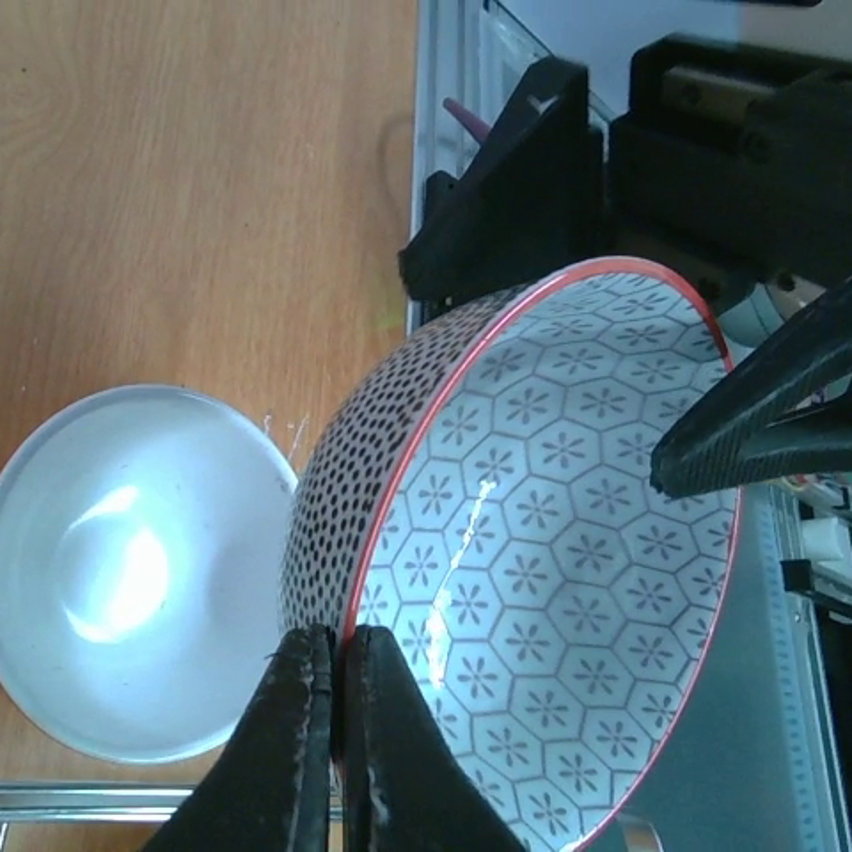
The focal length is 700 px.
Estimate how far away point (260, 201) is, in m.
0.356
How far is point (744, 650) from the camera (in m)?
0.591
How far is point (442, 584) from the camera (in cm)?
15.4
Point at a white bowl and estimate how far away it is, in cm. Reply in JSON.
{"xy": [134, 524], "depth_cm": 25.7}
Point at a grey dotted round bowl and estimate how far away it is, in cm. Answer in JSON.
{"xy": [481, 515], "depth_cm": 15.7}
